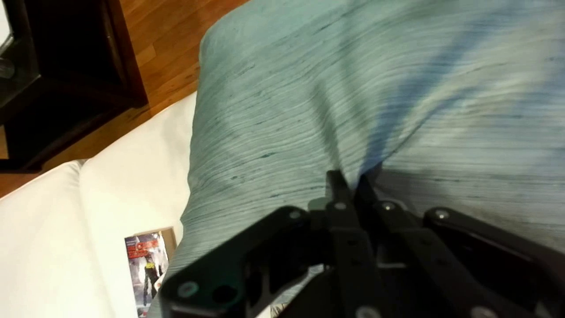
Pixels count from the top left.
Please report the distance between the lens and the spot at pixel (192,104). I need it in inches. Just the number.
26
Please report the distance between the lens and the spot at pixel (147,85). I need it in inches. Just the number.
53
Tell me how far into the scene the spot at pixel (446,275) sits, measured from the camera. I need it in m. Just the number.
0.08
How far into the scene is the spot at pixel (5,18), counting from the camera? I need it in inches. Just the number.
39
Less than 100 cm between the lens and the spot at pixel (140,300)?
Yes
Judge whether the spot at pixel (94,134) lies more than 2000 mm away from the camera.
No
